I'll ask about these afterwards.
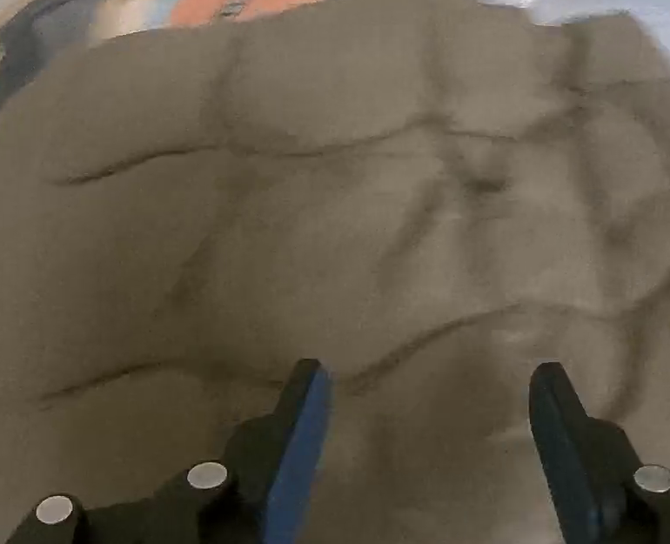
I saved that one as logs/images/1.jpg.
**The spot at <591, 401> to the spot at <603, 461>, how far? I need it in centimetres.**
7.2

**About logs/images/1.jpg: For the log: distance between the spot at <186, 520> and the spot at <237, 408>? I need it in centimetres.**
8.3

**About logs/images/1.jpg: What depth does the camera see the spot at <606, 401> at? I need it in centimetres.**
13.9

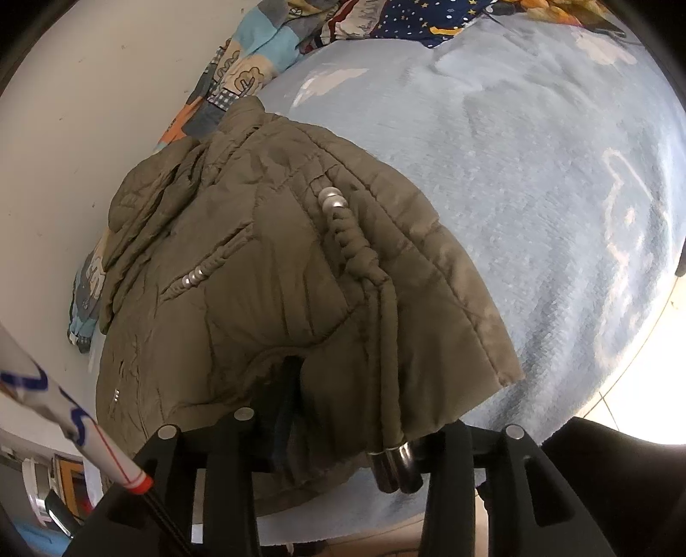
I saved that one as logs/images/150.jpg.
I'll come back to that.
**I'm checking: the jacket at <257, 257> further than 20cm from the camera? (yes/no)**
no

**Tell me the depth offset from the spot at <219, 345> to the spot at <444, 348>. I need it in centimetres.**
-6.7

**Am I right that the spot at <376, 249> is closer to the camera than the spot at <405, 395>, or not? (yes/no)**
no

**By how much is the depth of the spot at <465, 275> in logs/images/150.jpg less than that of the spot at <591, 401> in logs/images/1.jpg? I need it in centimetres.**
6.0

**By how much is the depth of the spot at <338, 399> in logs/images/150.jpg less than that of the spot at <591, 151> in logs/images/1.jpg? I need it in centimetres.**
10.4

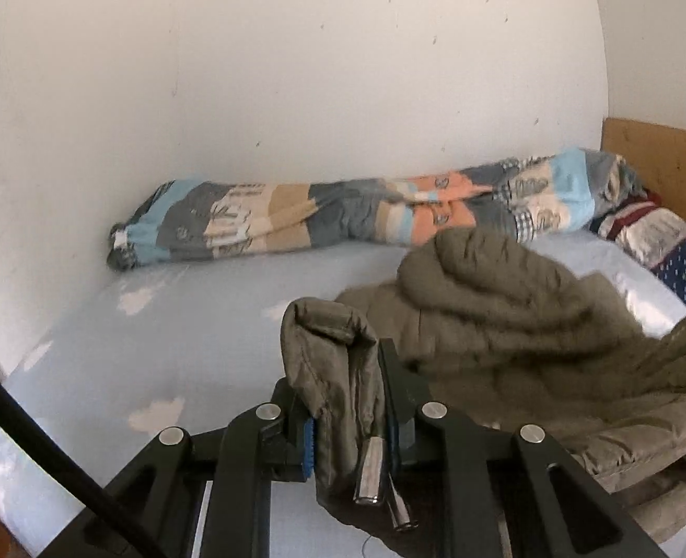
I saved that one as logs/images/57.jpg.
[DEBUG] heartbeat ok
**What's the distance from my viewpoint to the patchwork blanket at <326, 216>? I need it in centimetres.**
81.0

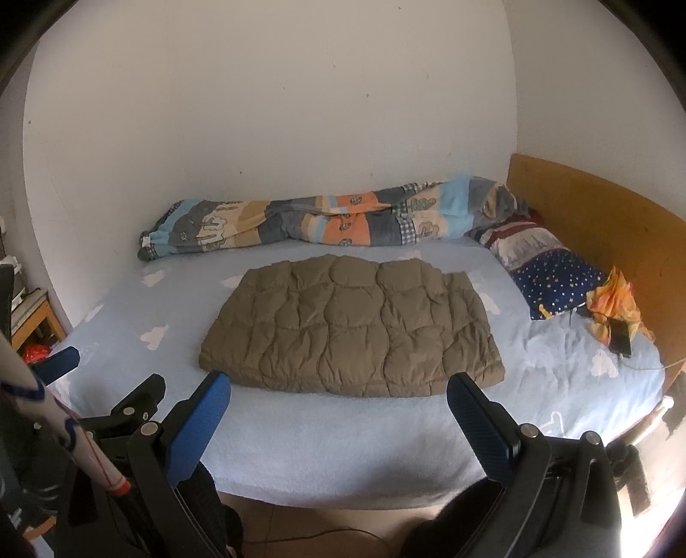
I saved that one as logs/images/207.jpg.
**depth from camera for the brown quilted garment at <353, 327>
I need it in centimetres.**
43.1

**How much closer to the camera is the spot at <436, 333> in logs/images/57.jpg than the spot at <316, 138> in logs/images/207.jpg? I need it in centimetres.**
84.6

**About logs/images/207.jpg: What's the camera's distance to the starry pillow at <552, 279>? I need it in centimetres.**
59.9

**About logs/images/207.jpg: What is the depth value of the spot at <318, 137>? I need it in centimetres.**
122.1

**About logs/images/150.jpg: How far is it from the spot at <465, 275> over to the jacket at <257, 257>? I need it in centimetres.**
10.4

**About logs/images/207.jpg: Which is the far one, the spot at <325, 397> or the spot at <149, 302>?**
spot at <149, 302>

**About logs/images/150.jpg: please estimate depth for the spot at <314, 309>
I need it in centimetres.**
10.7

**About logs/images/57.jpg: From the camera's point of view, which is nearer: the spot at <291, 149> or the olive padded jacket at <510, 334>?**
olive padded jacket at <510, 334>

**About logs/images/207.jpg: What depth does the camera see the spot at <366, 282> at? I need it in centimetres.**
51.4

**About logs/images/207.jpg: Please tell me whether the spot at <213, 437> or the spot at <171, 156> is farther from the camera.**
spot at <171, 156>

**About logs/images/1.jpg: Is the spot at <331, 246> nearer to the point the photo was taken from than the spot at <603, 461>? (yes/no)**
no

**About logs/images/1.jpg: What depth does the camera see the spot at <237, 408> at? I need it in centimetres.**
15.4

